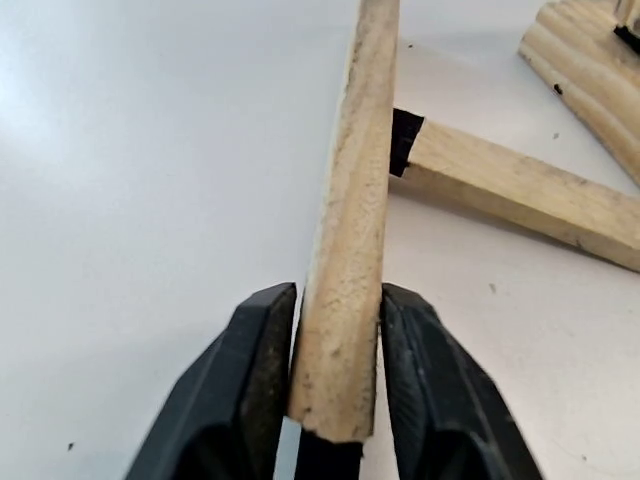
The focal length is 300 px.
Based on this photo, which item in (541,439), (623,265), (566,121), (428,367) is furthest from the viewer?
(566,121)

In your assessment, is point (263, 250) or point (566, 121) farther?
point (566, 121)

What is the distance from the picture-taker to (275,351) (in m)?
0.070

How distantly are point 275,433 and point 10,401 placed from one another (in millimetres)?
98

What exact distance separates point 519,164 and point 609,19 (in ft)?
0.362

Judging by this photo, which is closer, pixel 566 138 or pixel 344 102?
pixel 344 102

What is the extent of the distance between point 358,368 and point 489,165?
0.101m

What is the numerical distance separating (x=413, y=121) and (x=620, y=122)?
101 millimetres

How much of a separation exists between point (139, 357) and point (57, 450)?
0.111 ft

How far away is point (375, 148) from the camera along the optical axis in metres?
0.105

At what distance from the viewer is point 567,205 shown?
0.120m

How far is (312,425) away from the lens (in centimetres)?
7.0

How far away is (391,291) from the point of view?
0.278ft

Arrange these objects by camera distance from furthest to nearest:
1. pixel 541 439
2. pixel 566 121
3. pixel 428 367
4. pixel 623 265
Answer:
1. pixel 566 121
2. pixel 623 265
3. pixel 541 439
4. pixel 428 367

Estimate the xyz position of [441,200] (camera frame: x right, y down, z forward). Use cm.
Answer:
(5.0, -2.8, 13.5)

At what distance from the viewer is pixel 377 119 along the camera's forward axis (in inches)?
4.33

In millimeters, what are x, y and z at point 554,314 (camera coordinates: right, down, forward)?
(84, 19, 114)

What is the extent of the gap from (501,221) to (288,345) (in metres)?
0.107

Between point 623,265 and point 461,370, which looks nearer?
point 461,370

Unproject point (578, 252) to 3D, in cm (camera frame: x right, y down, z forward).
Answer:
(10.3, -0.5, 12.6)

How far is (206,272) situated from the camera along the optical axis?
0.118m

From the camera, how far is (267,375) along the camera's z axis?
0.209 feet

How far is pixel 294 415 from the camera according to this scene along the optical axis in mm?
72
